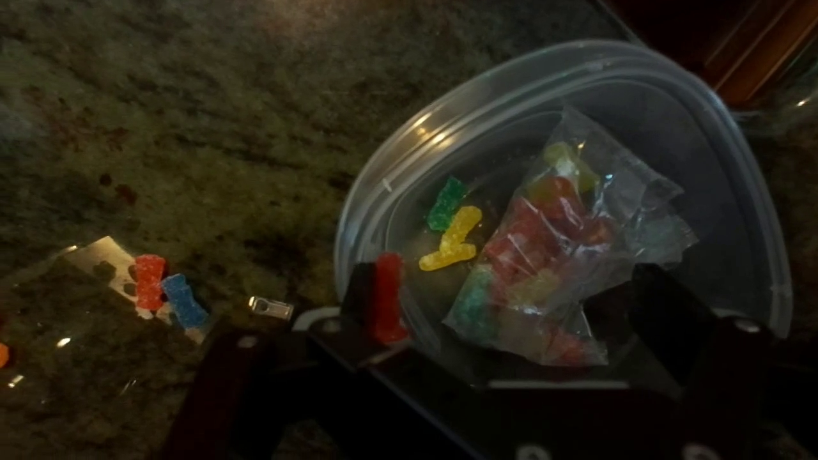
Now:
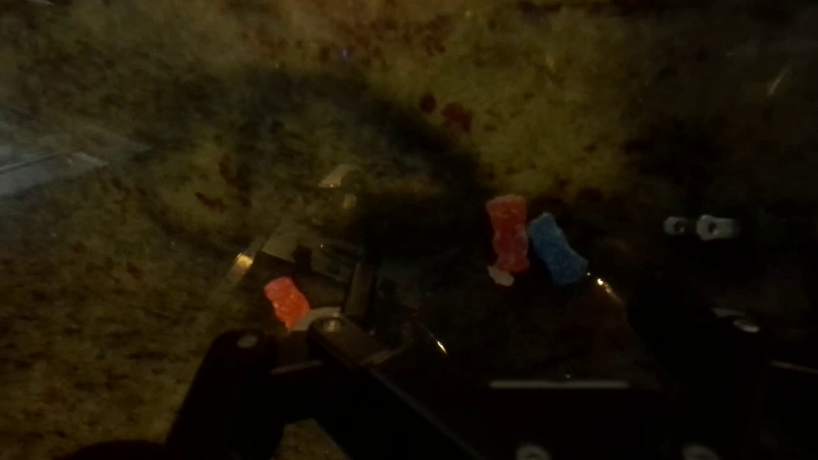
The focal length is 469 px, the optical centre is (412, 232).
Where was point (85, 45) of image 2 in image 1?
out of view
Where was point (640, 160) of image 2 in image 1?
[252, 254]
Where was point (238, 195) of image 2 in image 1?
out of view
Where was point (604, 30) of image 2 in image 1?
[232, 167]
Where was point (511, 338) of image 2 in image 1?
[148, 360]
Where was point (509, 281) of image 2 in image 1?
[148, 316]
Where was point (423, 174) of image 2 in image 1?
[95, 225]
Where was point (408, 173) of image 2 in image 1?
[84, 222]
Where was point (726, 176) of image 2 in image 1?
[311, 279]
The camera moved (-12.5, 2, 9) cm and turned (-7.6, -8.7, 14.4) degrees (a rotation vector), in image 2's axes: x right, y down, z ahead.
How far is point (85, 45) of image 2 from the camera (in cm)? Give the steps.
Match in image 1: out of view, so can't triangulate
Estimated depth ~ 14.7 cm
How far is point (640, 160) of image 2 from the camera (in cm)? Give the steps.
Match in image 1: (252, 254)
Lens distortion: small
With the camera's turn undone = (252, 254) rotated by (7.6, 8.7, -14.4) degrees = (330, 221)
Parallax in x = 330 - 640 = -310 px
Pixels from centre = 330 - 412 = -82 px
Depth = (focal length * move right - pixels from centre * move ahead) / parallax = (469 * (-12.5) - (-82) * 9) / (-310) = (-5862.5 - (-738)) / (-310) = -5124.5 / (-310) = 16.5 cm
